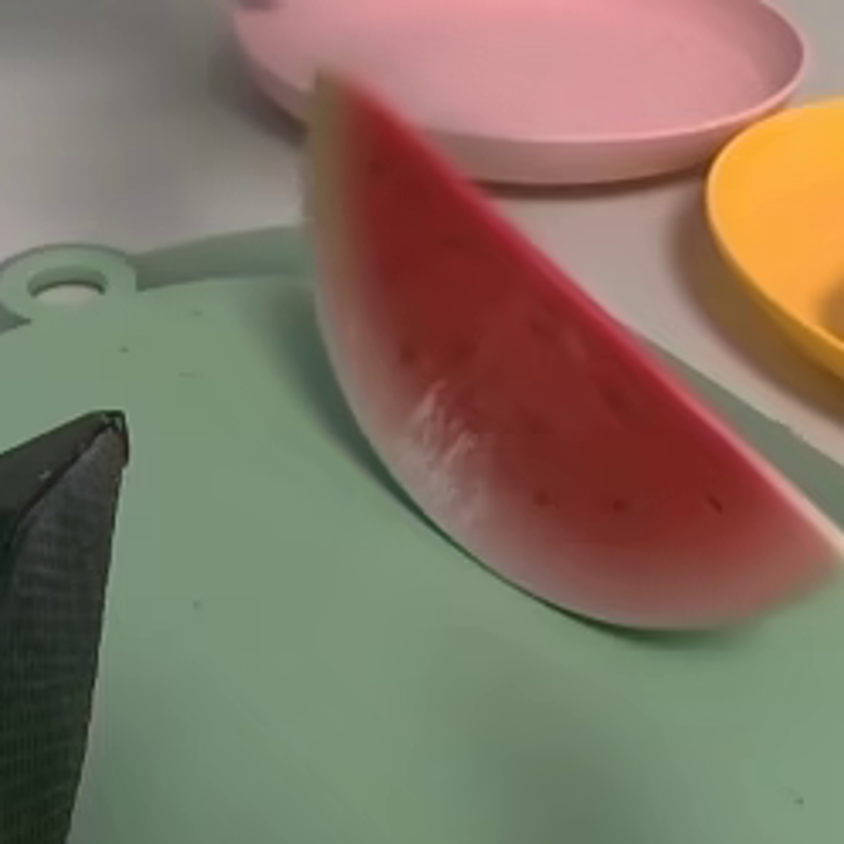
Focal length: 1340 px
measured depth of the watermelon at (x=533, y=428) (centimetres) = 23.3
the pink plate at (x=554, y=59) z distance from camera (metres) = 0.458
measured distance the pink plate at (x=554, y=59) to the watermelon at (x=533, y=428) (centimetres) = 25.5
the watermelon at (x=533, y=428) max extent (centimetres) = 11.1
